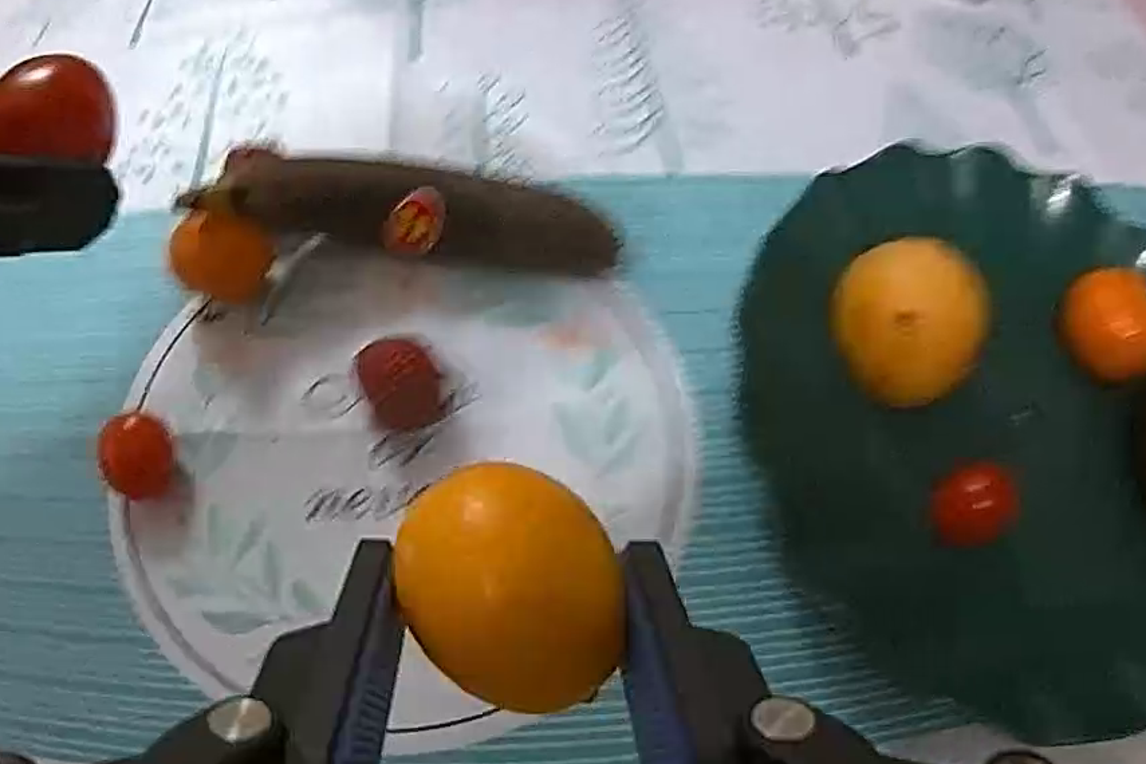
If you put the orange at (507, 579) next to the large yellow-orange fruit at (909, 302) on a table, which would be longer? Answer: the large yellow-orange fruit
When the large yellow-orange fruit at (909, 302) is moved over to the red tomato at (52, 107), does it end up farther from the camera or closer to it? Answer: closer
to bring the orange at (507, 579) to the large yellow-orange fruit at (909, 302), closer to camera or farther from camera? Answer: farther
To place the large yellow-orange fruit at (909, 302) at the dark green wavy plate at (1089, 622), which direction across the image would it travel, left or right? Answer: right
The dark green wavy plate at (1089, 622) stays where it is. Does the orange at (507, 579) need to be moved left or right to reach it? Answer: right
In terms of the image's left and right, which way does the red tomato at (52, 107) go to reach the dark green wavy plate at (1089, 622)? Answer: right
Is the orange at (507, 579) supposed to come closer to the camera or go farther from the camera to get to the dark green wavy plate at (1089, 622)? Answer: farther
